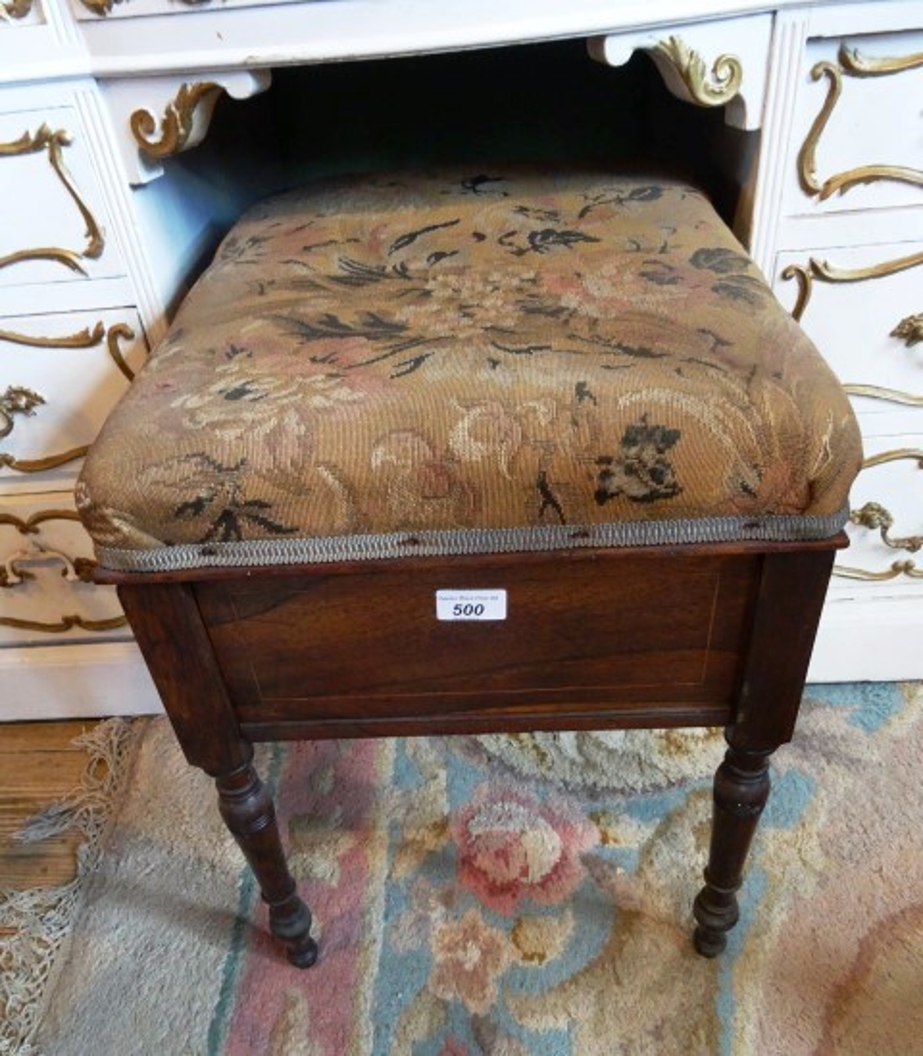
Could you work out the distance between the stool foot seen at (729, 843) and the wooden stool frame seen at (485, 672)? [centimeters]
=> 23.4 cm or so.
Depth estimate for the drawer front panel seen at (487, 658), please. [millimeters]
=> The camera is 838 mm from the drawer front panel seen at (487, 658).
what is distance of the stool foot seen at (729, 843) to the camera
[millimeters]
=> Estimated at 947 mm.
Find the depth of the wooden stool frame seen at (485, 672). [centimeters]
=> Maybe 84.5 cm.
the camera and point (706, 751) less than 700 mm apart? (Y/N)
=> N
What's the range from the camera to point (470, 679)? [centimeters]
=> The depth is 84.9 cm.
